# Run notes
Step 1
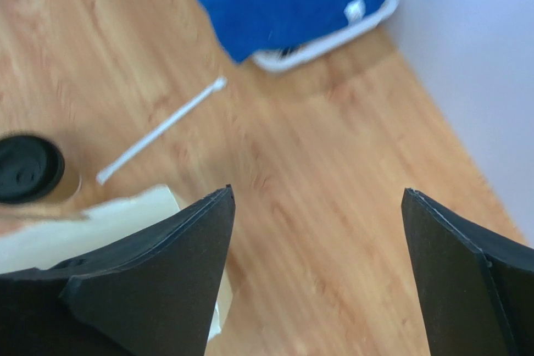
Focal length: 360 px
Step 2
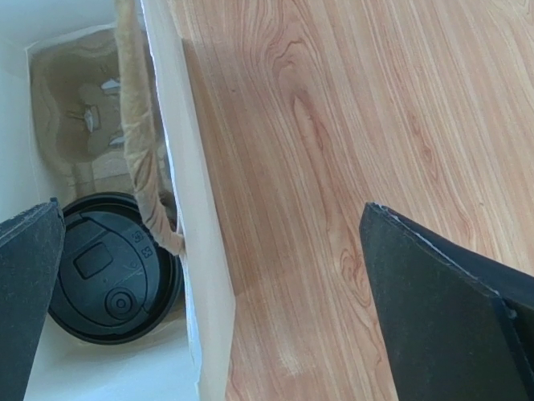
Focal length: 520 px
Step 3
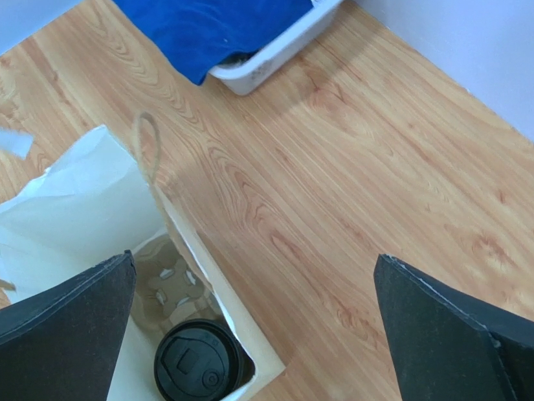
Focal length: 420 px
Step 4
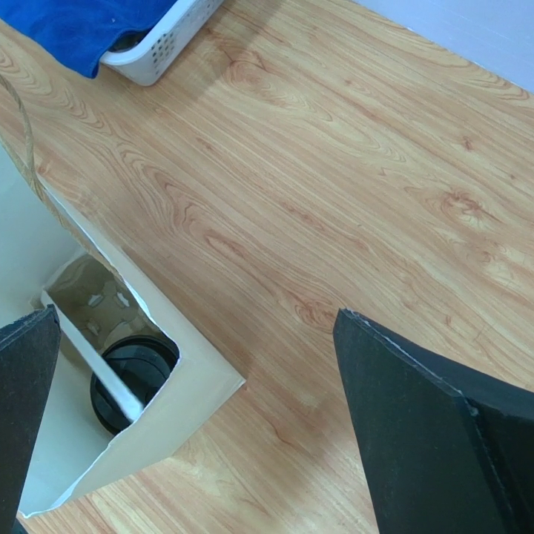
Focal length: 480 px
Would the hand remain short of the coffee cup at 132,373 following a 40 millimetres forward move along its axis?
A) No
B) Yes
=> B
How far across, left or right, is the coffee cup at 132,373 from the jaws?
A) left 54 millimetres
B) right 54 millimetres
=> A
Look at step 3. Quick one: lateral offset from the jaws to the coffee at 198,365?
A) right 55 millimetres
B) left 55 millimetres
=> B
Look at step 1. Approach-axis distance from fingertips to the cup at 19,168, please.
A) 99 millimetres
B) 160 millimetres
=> B
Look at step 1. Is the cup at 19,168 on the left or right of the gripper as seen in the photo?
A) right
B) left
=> B
